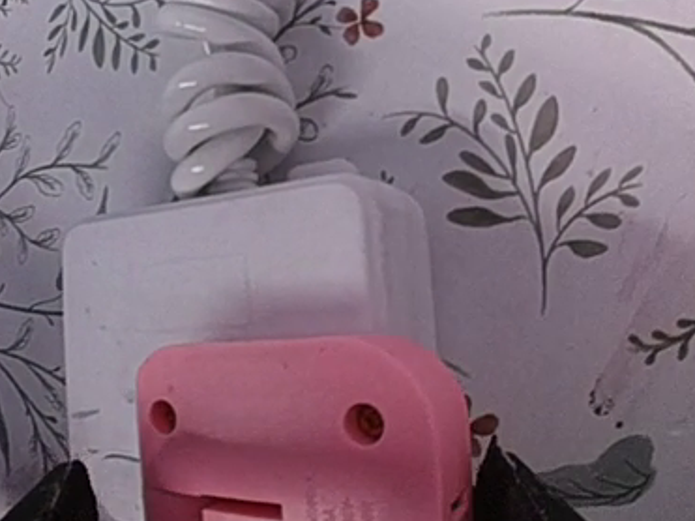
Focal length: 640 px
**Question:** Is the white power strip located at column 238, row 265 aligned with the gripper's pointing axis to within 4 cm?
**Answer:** Yes.

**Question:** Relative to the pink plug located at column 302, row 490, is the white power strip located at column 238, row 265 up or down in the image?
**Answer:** Up.

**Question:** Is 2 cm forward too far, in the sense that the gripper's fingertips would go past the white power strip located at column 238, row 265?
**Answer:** No.

